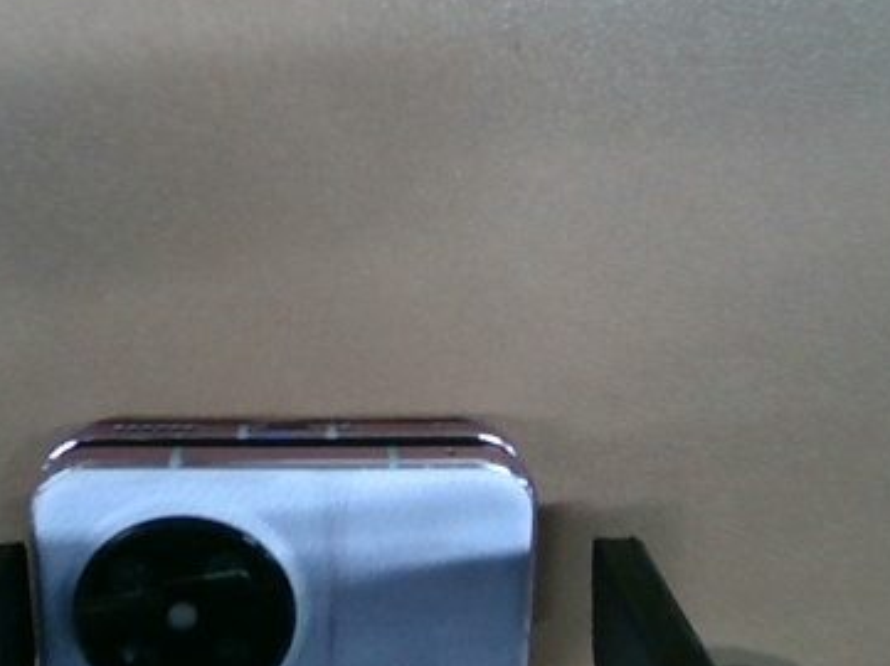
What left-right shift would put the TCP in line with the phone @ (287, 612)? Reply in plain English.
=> That's 0.002 m to the left.
